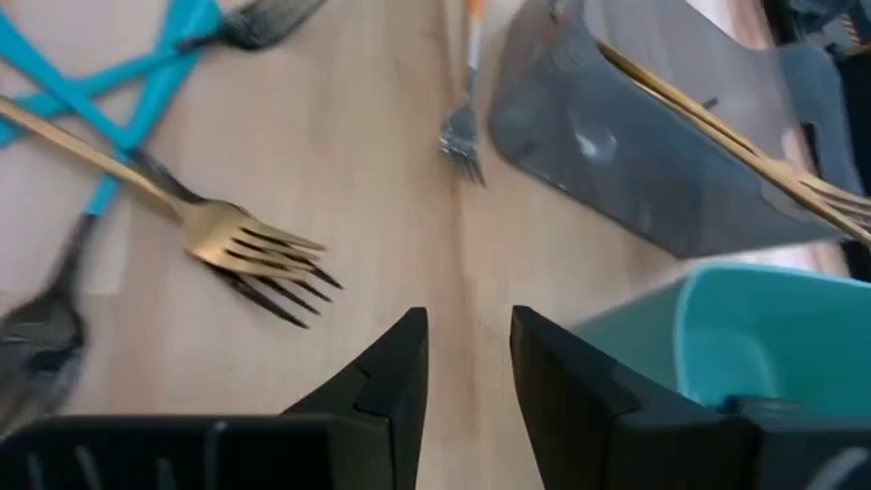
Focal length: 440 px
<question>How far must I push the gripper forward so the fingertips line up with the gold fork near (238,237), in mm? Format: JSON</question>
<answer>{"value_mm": 63}</answer>
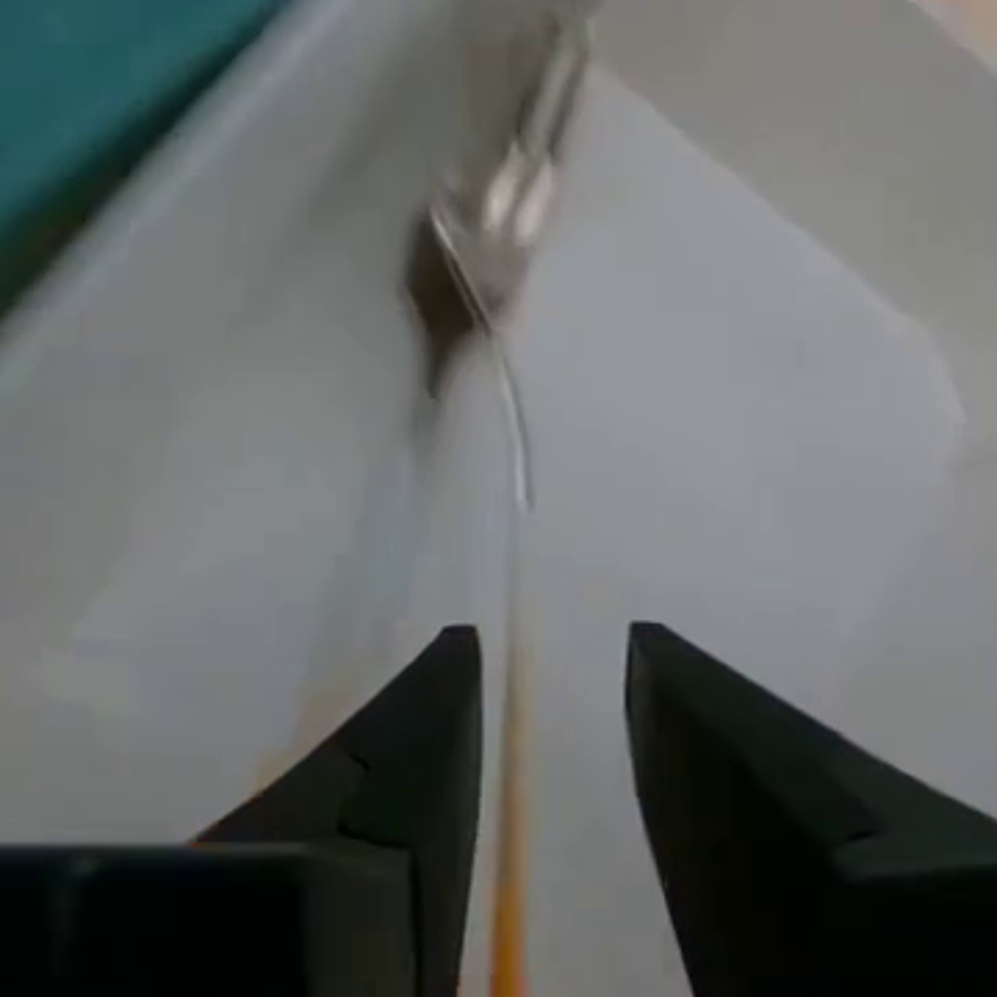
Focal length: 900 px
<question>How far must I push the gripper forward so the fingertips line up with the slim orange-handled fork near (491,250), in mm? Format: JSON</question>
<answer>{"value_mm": 74}</answer>
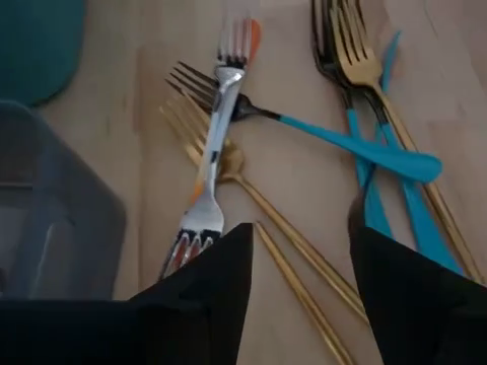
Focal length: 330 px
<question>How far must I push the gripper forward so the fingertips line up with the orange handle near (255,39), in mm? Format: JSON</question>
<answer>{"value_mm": 164}</answer>
